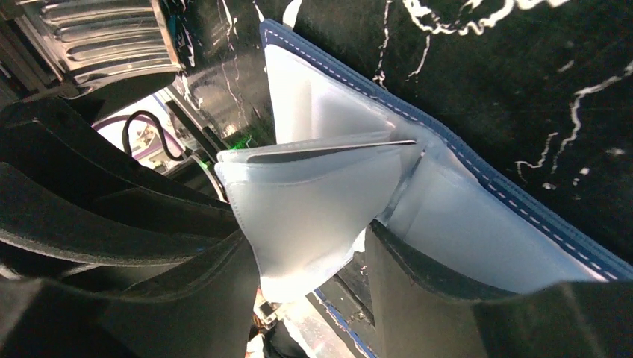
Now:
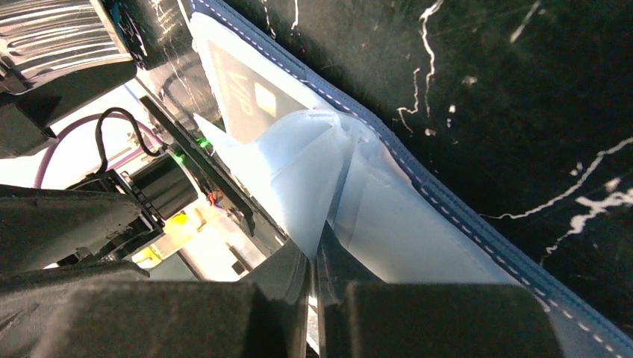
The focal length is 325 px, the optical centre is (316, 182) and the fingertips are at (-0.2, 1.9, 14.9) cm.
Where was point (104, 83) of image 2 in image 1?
[146, 89]
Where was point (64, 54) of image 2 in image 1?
[118, 62]
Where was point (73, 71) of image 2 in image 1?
[124, 78]
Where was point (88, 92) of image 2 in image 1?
[130, 97]
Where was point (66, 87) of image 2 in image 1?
[113, 92]
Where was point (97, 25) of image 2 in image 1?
[154, 36]
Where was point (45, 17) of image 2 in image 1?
[107, 26]
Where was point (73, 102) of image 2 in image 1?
[114, 106]
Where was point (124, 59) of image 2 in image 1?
[173, 69]
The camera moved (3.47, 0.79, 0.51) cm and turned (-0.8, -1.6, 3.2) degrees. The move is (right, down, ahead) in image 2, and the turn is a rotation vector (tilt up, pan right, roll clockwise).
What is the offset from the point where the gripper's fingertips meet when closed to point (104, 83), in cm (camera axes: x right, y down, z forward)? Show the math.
Same point in image 1: (146, 89)
Lens distortion: small
Corrected for the turn = (146, 89) rotated by (0.8, 1.6, -3.2) degrees = (152, 95)
Disparity in x = 152 - 104 = 48 px
Pixels from centre = 152 - 316 = -164 px
Depth = (focal length × move right - pixels from centre × move ahead) / disparity = (325 × 3.47 - (-164) × 0.51) / 48 = (1127.75 - (-83.64)) / 48 = 1211.39 / 48 = 25.2 cm
Right of the camera ≈ -16.7 cm
Down from the camera ≈ -7.8 cm
Offset = (right, down, depth) - fingertips = (-16.7, -7.8, 25.2) - (-0.2, 1.9, 14.9) = (-16.5, -9.7, 10.3) cm
Between the fingers? no
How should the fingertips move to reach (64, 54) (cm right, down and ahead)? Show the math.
Same point in image 1: (118, 62)
Lens distortion: small
Corrected for the turn = (118, 62) rotated by (0.8, 1.6, -3.2) degrees = (123, 70)
Disparity in x = 123 - 64 = 59 px
Pixels from centre = 123 - 316 = -193 px
Depth = (focal length × move right - pixels from centre × move ahead) / disparity = (325 × 3.47 - (-193) × 0.51) / 59 = (1127.75 - (-98.43)) / 59 = 1226.18 / 59 = 20.8 cm
Right of the camera ≈ -16.4 cm
Down from the camera ≈ -8.3 cm
Offset = (right, down, depth) - fingertips = (-16.4, -8.3, 20.8) - (-0.2, 1.9, 14.9) = (-16.2, -10.2, 5.9) cm
Between the fingers? no
